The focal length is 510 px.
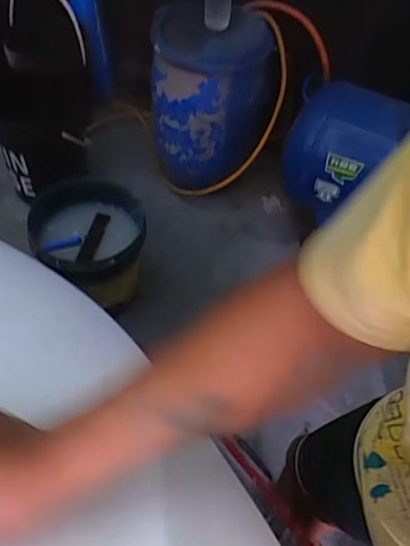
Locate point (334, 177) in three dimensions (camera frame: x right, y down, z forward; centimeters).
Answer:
(35.7, -26.4, 139.3)

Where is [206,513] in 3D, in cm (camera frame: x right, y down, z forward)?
(0.1, 21.9, 48.2)

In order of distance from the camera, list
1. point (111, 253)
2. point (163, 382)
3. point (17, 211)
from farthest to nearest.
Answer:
point (17, 211) → point (111, 253) → point (163, 382)

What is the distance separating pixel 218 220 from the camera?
5.655ft

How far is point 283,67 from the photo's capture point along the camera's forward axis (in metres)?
1.603

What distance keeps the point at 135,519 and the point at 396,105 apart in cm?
132.0

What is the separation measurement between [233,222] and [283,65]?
1.762ft

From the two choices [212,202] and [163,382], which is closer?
[163,382]

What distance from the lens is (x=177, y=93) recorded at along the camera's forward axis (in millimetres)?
1473

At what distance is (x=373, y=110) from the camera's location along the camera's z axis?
1439 millimetres

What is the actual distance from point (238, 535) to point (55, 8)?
1.903 meters

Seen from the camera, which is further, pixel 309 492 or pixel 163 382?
pixel 309 492

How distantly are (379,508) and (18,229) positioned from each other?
167.0 cm

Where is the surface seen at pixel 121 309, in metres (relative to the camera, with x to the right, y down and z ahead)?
(-0.244, 0.106, 1.495)

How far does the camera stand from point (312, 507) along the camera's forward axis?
0.806m

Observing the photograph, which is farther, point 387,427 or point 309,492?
point 309,492

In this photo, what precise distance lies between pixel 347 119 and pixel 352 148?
0.572 feet

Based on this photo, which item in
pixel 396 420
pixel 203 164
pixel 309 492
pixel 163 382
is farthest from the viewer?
pixel 203 164

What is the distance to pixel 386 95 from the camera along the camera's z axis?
1.459 m

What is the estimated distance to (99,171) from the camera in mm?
1714

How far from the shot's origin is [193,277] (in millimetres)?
1587

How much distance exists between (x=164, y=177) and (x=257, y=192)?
0.346 meters

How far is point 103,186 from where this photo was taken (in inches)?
54.83
